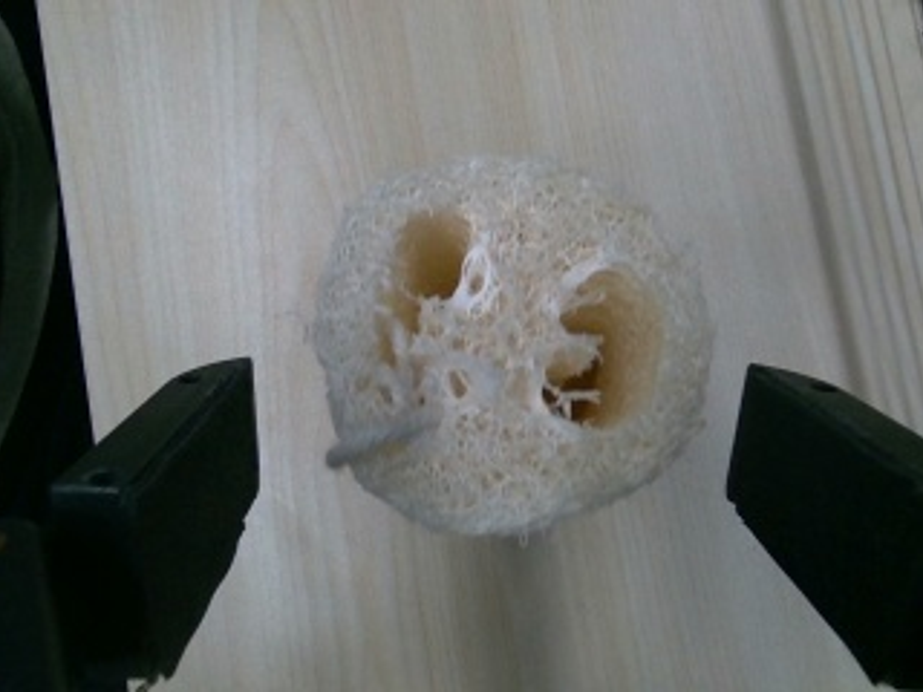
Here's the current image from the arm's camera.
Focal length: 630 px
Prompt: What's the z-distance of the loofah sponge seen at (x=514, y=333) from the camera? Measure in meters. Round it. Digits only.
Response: 0.09

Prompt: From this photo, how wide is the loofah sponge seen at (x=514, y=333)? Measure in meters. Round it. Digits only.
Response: 0.06

